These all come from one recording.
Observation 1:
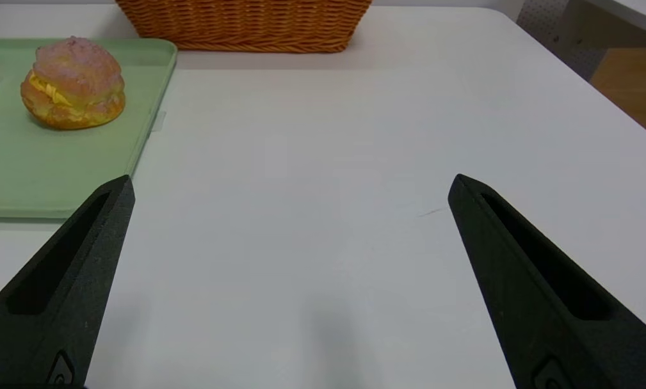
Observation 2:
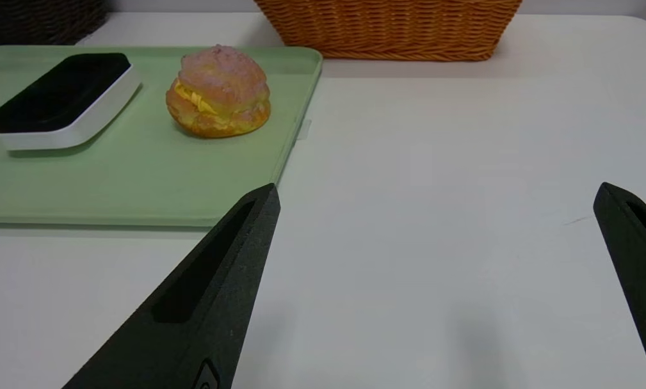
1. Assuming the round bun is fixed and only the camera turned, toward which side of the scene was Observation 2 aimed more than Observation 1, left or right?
left
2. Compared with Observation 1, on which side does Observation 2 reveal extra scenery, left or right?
left
